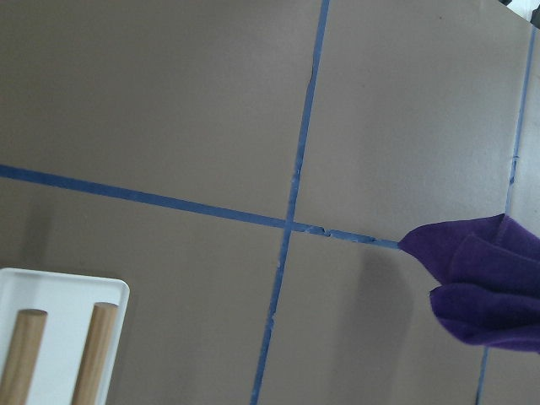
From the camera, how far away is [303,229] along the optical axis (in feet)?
1.486

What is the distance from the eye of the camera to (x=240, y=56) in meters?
0.411

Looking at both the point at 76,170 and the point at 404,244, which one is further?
the point at 404,244

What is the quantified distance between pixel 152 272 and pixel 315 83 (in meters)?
0.276

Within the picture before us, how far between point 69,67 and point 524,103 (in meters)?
0.670

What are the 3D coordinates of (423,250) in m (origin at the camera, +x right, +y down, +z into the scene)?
(0.184, 0.055, 0.474)

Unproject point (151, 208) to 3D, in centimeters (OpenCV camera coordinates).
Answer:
(-11.3, 0.4, 37.3)

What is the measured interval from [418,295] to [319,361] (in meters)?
0.176

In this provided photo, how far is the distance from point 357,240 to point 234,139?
20.1 cm

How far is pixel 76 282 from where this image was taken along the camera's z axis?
344 mm

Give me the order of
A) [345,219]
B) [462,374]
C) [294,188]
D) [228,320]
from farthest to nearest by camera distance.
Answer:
[462,374] > [345,219] > [294,188] > [228,320]

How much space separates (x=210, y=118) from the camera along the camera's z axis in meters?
0.398

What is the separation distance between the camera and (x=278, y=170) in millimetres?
435

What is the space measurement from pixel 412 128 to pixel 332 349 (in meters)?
0.306

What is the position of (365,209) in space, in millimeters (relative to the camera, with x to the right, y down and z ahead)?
(120, 6, 495)

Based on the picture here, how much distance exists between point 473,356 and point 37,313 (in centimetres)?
61.0

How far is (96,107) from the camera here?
0.349m

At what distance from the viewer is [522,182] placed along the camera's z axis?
649 millimetres

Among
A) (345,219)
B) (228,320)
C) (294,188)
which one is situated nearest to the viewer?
(228,320)

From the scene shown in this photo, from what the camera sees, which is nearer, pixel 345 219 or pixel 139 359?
pixel 139 359

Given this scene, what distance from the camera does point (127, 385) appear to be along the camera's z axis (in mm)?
367

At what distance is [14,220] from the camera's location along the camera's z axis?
322 millimetres
